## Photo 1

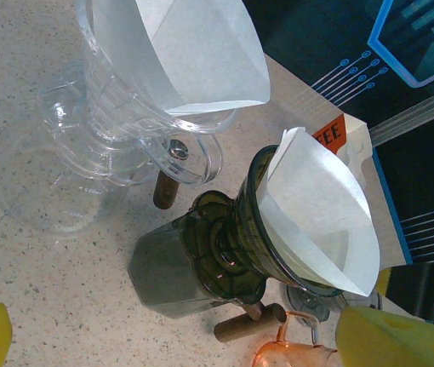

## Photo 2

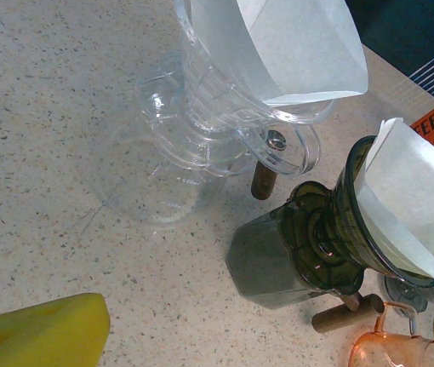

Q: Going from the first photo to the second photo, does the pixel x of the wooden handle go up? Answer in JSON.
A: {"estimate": "yes"}
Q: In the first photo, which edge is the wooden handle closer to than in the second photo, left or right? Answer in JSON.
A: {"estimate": "left"}
